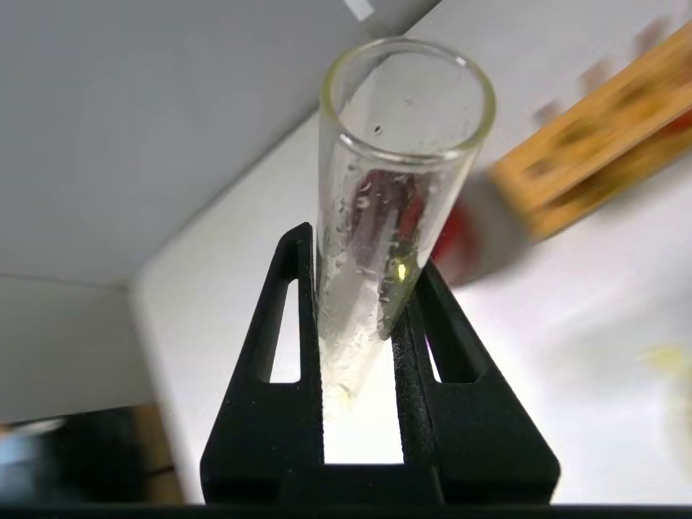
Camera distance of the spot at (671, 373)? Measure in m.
Somewhere near 0.291 m.

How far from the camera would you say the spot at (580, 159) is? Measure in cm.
I'd estimate 25.0 cm.

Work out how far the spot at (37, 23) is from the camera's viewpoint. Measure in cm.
27.6 cm or so.

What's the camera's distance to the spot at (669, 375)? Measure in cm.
29.1 cm from the camera.

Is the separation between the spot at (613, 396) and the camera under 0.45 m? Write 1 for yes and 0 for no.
1

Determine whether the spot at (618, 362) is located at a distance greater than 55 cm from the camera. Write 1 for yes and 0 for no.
0

